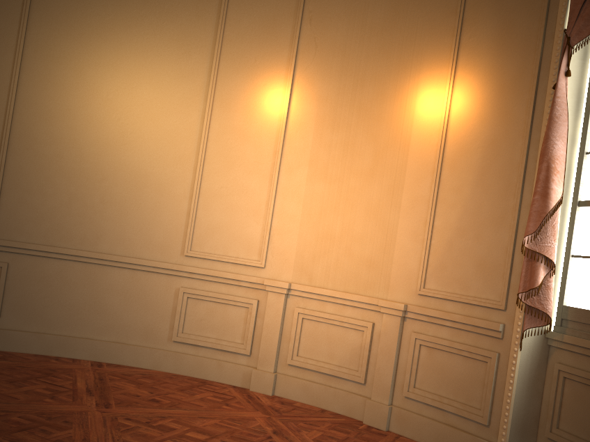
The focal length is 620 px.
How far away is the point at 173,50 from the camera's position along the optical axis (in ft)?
17.4

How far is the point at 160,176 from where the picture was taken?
5245mm

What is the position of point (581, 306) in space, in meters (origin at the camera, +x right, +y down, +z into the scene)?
(1.68, 0.50, 3.51)

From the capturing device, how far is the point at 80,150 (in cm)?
524

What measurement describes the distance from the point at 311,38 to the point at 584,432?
3470mm

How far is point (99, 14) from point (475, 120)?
10.6 ft

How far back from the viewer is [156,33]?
5.31 m

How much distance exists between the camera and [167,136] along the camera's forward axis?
5258mm

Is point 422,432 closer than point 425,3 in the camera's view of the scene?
Yes

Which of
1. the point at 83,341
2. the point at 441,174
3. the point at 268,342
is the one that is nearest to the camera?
the point at 441,174

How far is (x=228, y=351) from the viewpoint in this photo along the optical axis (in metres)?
5.02

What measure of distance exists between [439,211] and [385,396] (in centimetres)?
134

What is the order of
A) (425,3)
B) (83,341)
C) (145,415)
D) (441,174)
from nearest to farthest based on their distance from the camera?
1. (145,415)
2. (441,174)
3. (425,3)
4. (83,341)

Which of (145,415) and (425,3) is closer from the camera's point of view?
(145,415)

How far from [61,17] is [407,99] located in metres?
2.92

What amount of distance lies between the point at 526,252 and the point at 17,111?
13.4 ft

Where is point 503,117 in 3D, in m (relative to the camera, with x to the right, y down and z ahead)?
(1.34, -0.67, 3.93)

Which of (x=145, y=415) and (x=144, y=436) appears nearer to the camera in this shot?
(x=144, y=436)

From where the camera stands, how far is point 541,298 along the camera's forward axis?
3.50m

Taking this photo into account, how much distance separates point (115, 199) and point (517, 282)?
329 centimetres

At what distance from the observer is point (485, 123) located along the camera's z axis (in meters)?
4.03

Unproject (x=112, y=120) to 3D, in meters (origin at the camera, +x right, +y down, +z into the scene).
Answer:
(-1.51, -0.83, 5.27)

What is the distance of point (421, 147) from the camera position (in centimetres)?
438
